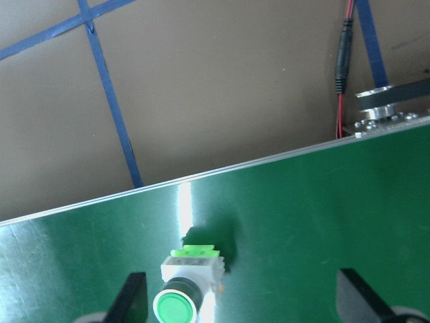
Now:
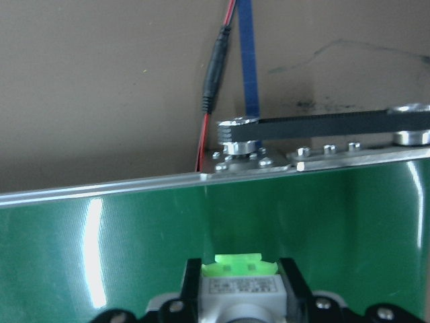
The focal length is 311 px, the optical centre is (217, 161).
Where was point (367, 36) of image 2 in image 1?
out of view
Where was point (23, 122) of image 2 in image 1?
[196, 126]
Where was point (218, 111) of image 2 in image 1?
[350, 90]
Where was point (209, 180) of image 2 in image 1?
[363, 136]
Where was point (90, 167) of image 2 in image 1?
[247, 153]
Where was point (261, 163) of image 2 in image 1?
[407, 117]
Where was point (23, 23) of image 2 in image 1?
[191, 54]
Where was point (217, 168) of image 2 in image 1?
[368, 127]
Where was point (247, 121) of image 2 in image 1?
[384, 88]
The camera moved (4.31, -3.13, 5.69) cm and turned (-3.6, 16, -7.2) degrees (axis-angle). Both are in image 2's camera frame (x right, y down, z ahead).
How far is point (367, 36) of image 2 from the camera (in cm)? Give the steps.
Same point in image 1: out of view, so can't triangulate
Depth by eye ≈ 21.9 cm
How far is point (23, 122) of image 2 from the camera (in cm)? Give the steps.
Same point in image 1: (196, 126)
Lens distortion: small
With the camera's turn undone = (196, 126) rotated by (3.6, -16, 7.2) degrees = (111, 95)
Parallax in x = 111 − 23 = 88 px
Pixels from centre = 111 − 217 = -106 px
Depth = (focal length × move right − pixels from centre × move ahead) / parallax = (311 × 4.31 − (-106) × 5.69) / 88 = (1340.41 − (-603.14)) / 88 = 1943.55 / 88 = 22.1 cm
